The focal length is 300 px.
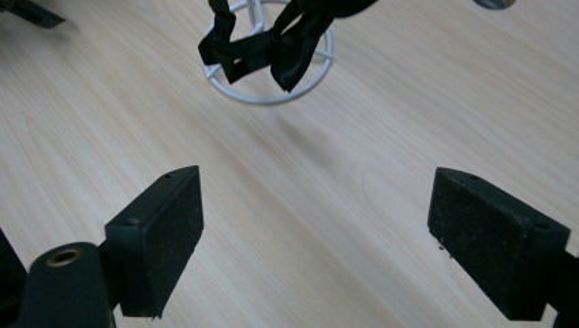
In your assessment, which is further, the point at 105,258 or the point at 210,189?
the point at 210,189

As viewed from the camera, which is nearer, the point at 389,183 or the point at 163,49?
the point at 389,183

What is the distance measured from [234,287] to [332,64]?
0.736 feet

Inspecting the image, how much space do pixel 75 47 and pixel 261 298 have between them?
1.073 ft

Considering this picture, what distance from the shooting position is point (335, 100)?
0.28 metres

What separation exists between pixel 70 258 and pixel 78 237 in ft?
0.77

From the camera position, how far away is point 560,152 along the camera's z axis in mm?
257

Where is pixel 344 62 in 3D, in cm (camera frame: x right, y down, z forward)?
(5.6, -10.2, 29.8)

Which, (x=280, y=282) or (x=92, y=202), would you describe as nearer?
(x=280, y=282)

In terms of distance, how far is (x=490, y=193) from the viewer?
0.08 metres

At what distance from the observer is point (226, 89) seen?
28.7 cm

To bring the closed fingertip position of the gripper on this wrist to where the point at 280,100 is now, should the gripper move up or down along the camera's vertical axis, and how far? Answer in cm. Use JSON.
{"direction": "up", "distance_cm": 6.7}

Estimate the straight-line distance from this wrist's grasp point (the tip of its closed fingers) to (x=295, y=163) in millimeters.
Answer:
152

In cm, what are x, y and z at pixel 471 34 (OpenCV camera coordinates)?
(18.8, -13.2, 30.2)

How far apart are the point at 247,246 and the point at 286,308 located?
55 mm

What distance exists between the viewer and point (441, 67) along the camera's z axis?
11.45 inches

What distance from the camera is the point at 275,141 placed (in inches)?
10.71

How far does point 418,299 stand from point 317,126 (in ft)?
0.54

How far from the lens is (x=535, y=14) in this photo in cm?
30.7

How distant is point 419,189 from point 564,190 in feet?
0.39

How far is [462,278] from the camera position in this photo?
228 mm

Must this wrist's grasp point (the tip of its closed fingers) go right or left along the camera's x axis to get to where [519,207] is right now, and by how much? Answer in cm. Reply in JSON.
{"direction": "right", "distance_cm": 4.6}

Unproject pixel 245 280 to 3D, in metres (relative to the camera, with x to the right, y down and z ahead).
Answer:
(-0.034, 0.092, 0.233)

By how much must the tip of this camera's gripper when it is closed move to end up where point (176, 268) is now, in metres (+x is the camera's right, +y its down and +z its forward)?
(-0.039, 0.022, -0.033)

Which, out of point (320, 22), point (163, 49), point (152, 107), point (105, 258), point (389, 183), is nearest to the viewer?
point (105, 258)

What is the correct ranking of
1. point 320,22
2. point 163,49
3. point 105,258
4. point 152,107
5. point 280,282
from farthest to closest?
1. point 163,49
2. point 152,107
3. point 280,282
4. point 320,22
5. point 105,258

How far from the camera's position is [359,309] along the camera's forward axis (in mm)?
223
